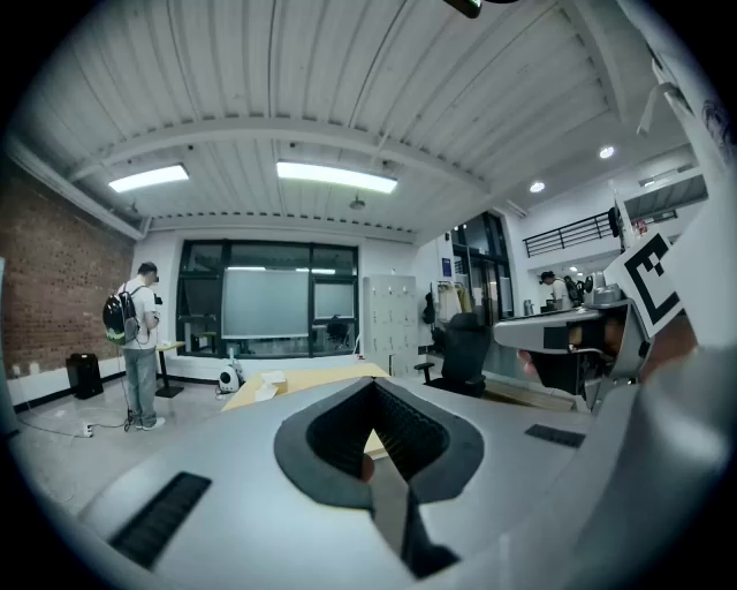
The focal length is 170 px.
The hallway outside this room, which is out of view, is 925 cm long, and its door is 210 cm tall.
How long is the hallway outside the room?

925 cm long

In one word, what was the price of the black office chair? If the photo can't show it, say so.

Unknown

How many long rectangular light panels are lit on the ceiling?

There are two long rectangular light panels lit on the ceiling.

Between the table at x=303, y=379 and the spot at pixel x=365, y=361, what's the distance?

A straight line from the table at x=303, y=379 to the spot at pixel x=365, y=361 would be 5.5 feet long.

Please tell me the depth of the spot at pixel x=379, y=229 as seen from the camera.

The image puts the spot at pixel x=379, y=229 at a depth of 10.9 feet.

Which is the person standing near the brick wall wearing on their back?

The person near the brick wall is wearing a backpack on their back.

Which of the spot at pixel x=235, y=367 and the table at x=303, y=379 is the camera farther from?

Of the two, the spot at pixel x=235, y=367 and the table at x=303, y=379, the farther is the spot at pixel x=235, y=367.

